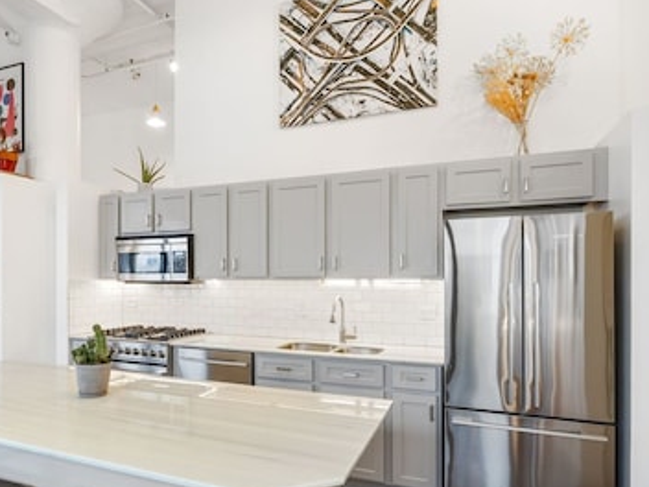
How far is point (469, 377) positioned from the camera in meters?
2.99

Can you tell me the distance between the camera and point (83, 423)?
1.65 meters

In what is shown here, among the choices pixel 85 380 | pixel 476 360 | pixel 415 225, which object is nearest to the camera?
pixel 85 380

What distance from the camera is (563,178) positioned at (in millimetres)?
3321

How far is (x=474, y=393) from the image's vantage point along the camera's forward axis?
2970 mm

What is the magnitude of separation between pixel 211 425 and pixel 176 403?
370 millimetres

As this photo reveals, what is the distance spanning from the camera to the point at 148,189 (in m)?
4.53

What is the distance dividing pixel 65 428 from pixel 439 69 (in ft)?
11.7

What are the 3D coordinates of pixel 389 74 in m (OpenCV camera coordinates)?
(0.48, -1.31, 4.09)

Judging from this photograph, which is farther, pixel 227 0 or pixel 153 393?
pixel 227 0

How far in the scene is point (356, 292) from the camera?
158 inches

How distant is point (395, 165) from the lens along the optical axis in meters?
3.99

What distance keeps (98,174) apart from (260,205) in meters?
4.72

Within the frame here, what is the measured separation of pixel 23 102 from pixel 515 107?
443 centimetres

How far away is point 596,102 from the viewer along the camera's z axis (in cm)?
364

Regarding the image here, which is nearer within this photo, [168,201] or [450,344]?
[450,344]

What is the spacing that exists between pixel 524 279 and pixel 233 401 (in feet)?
5.99

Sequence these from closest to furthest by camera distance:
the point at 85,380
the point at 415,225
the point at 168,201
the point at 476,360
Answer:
the point at 85,380, the point at 476,360, the point at 415,225, the point at 168,201

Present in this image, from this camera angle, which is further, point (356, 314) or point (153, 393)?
point (356, 314)

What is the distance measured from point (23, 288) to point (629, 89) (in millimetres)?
4964

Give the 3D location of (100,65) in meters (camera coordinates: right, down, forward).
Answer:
(-2.92, -2.27, 6.25)

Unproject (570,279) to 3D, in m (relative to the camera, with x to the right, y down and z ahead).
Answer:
(1.33, 0.21, 2.84)

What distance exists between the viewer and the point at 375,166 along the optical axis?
4.05m
